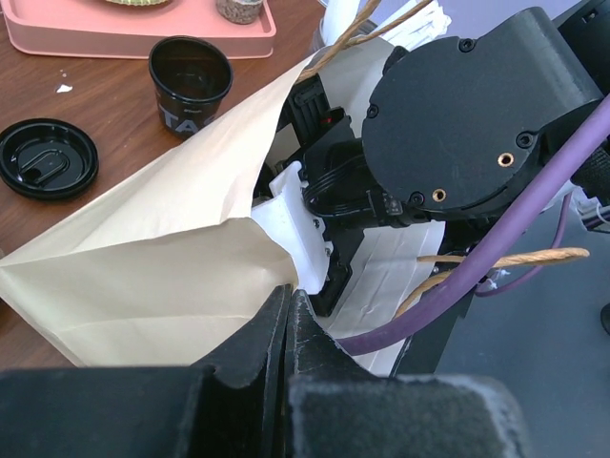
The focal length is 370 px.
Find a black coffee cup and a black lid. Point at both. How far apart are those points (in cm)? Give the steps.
Black coffee cup: pixel (192, 73), depth ≈ 43.7 cm
Black lid: pixel (50, 162), depth ≈ 39.0 cm
Gap in the image plane ≈ 17.7 cm
Depth gap = 43.7 − 39.0 = 4.7 cm
Straight-line distance = √(gap in the image plane² + depth gap²) = √(17.7² + 4.7²) = 18.3 cm
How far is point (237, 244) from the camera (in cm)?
15.3
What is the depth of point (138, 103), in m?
0.474
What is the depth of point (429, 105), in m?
0.123
